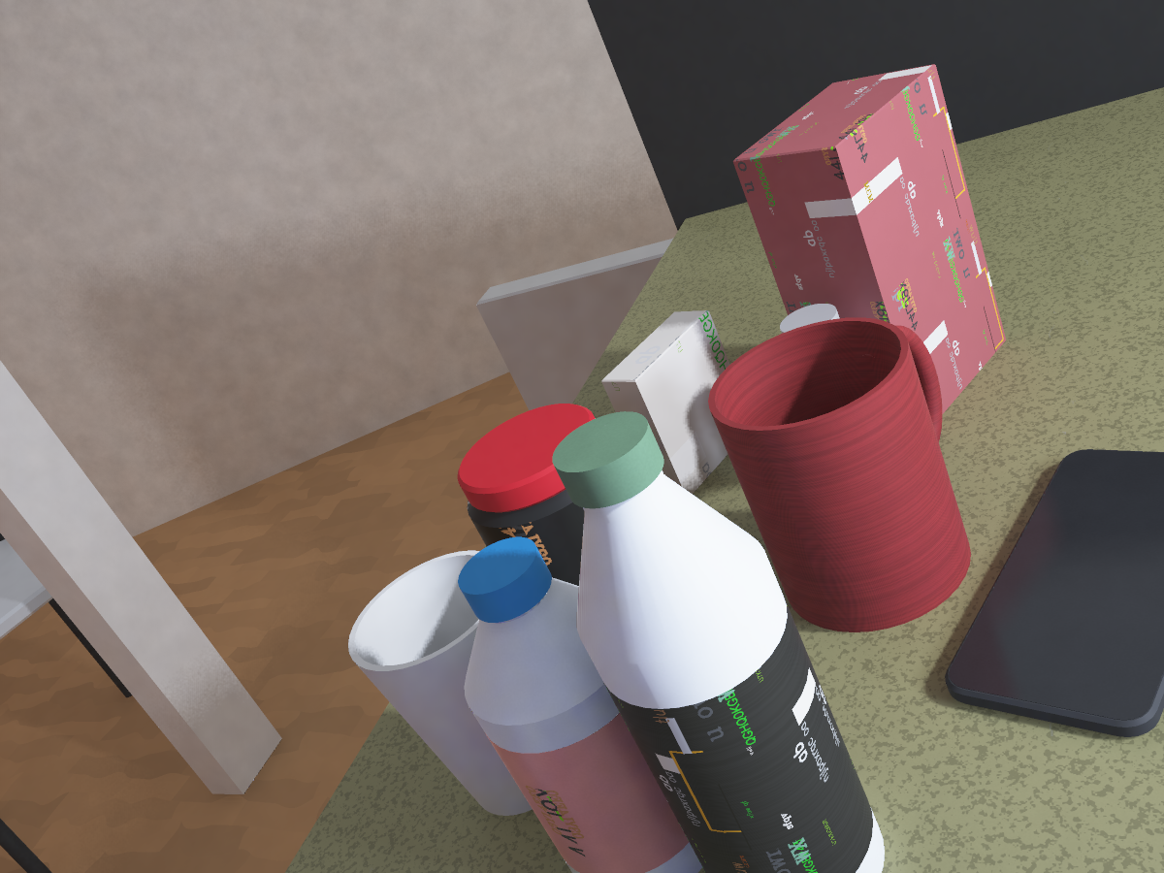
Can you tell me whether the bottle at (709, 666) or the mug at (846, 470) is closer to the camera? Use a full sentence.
From the camera's viewpoint, the closer of the bottle at (709, 666) and the mug at (846, 470) is the bottle.
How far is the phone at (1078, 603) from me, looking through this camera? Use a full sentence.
The z-distance from the camera to the phone at (1078, 603) is 43.2 cm.
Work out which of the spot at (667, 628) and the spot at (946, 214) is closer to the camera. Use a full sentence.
The spot at (667, 628) and the spot at (946, 214) differ in depth, and the closer of them is the spot at (667, 628).
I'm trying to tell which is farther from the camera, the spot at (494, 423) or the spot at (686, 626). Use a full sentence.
From the camera's viewpoint, the farther of the spot at (494, 423) and the spot at (686, 626) is the spot at (494, 423).
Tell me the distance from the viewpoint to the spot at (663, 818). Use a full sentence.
In this image, the depth of the spot at (663, 818) is roughly 39.2 cm.
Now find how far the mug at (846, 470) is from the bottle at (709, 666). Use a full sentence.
The straight-line distance between the bottle at (709, 666) and the mug at (846, 470) is 15.2 cm.
